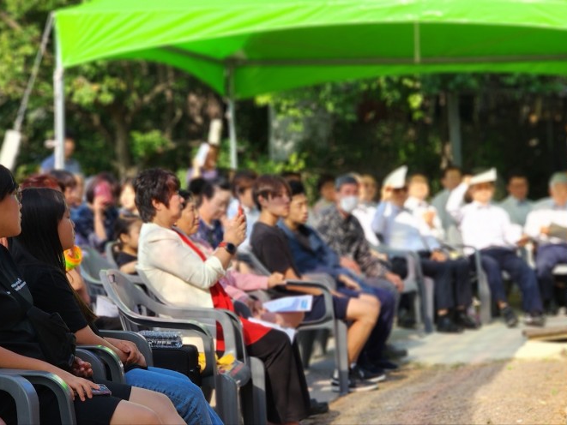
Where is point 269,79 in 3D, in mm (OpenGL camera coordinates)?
(-161, 1571, -12116)

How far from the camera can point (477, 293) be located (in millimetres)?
10507

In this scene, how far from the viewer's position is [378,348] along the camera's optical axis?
23.7ft

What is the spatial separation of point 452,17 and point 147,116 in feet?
31.2

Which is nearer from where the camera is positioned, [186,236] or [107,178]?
[186,236]

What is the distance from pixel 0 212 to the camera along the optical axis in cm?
343

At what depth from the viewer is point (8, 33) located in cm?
1385

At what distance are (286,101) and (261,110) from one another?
113 inches

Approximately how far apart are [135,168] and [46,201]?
40.2 ft

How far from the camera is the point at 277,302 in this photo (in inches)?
238

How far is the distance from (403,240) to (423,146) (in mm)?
6838

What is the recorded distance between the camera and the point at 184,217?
17.8 feet

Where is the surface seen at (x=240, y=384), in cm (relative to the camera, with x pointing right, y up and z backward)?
(-20, -81, -487)

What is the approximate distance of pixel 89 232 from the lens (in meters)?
7.64

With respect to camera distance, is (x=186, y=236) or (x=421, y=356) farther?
(x=421, y=356)

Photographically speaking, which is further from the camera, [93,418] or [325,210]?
[325,210]

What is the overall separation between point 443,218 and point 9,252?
25.4 feet

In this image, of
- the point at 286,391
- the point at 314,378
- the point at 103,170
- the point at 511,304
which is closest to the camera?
the point at 286,391

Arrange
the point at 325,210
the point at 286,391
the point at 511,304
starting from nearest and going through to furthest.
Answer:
the point at 286,391 < the point at 325,210 < the point at 511,304

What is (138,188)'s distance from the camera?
5334 millimetres

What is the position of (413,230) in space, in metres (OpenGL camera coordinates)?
(1.25, -0.18, -9.89)

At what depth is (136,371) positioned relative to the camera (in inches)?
159

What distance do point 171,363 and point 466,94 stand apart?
41.0 feet
